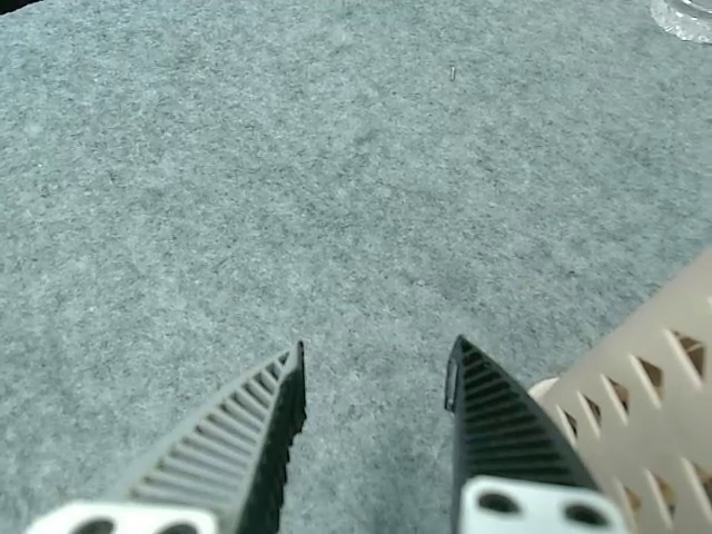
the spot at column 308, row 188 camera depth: 20.7 centimetres
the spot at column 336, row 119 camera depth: 22.5 centimetres
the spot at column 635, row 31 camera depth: 28.5 centimetres
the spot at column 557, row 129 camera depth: 23.9 centimetres
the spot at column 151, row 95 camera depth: 21.7 centimetres
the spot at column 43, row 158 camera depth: 19.6 centimetres
